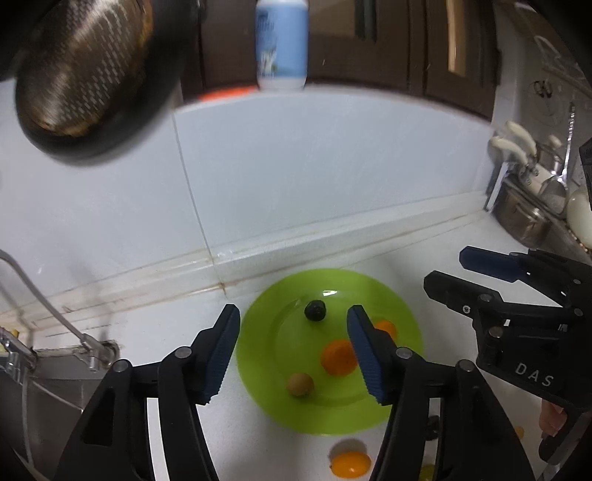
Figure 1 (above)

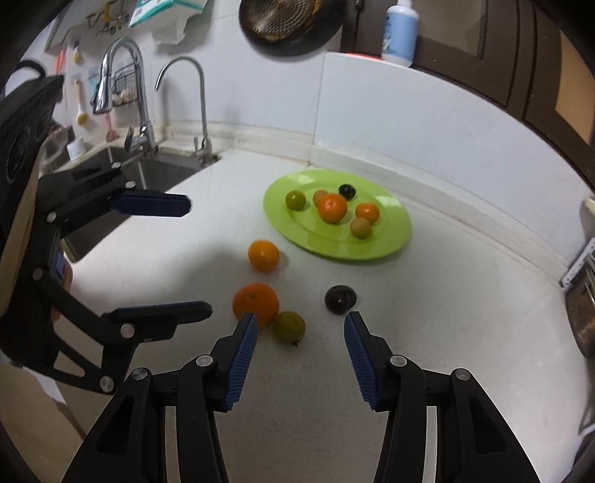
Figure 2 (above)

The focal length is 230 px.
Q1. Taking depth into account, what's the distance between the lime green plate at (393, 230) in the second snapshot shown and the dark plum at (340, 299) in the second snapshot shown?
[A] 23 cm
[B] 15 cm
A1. B

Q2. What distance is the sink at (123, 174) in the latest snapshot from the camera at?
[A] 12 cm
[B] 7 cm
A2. A

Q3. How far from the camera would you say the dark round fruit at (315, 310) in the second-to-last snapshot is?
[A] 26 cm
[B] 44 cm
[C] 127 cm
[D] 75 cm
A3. A

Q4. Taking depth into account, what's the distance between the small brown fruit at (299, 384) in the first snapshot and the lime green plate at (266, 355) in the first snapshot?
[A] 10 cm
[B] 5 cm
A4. B

